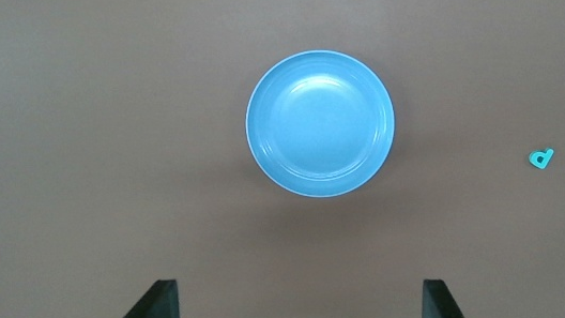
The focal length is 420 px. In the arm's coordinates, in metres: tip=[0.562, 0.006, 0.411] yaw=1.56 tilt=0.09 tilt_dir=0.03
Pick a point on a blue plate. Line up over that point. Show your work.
Blue plate: at (320, 124)
Where the gripper would land: (318, 124)
Gap right in the picture ≈ 0.002 m
Gap up in the picture ≈ -0.001 m
Picture right, in the arm's axes = (cos(yaw), sin(yaw)) = (cos(1.56), sin(1.56)) = (0.011, 1.000)
Picture up, in the arm's axes = (-sin(yaw), cos(yaw)) = (-1.000, 0.011)
Move = gap right · picture right + gap up · picture up = 0.002 · (0.011, 1.000) + (-0.001) · (-1.000, 0.011) = (0.001, 0.002) m
Goal = tip + move = (0.562, 0.006) + (0.001, 0.002) = (0.563, 0.008) m
Distance to move = √(0.001² + 0.002²) = 0.002 m
Lined up before moving (within 0.02 m)? 0.002 < 0.02, so yes
